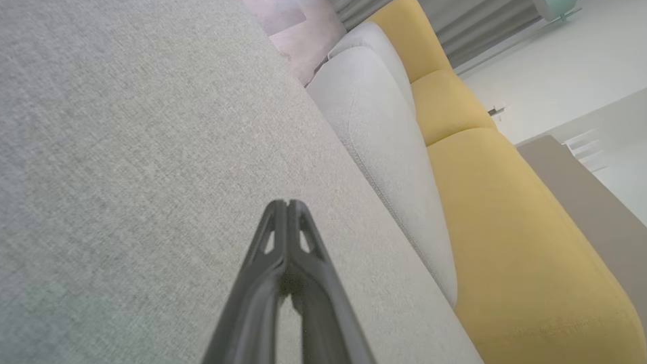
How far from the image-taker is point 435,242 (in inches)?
31.45

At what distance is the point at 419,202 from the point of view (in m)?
0.779

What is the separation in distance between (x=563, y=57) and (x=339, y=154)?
267.2cm

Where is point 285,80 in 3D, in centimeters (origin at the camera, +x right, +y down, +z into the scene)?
(-4.1, -10.9, 35.3)

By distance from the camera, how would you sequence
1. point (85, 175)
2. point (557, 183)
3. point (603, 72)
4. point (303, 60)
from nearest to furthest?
point (85, 175), point (557, 183), point (303, 60), point (603, 72)

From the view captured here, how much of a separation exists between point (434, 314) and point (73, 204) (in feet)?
1.364

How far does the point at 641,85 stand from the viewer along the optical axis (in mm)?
1688

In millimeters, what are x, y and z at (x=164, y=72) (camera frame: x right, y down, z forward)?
(-95, -66, 188)

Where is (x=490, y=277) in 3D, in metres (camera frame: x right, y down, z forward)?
(0.434, 0.250, 0.908)

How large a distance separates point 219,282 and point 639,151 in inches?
88.79

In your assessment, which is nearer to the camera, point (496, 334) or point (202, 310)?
point (202, 310)

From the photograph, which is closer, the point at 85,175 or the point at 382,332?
the point at 85,175

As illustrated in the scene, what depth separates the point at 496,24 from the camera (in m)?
3.251

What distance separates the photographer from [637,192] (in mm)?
1568

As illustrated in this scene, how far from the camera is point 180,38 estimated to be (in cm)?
21.6

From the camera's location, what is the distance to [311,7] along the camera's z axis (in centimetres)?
246.3

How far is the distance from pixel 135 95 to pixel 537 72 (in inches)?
111.50

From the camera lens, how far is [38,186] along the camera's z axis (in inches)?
4.32

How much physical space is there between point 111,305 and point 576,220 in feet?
5.112

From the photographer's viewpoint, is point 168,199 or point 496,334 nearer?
point 168,199

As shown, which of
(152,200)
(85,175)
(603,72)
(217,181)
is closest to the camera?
(85,175)

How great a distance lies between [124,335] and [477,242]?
1060 mm

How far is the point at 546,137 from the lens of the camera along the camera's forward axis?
1798 mm
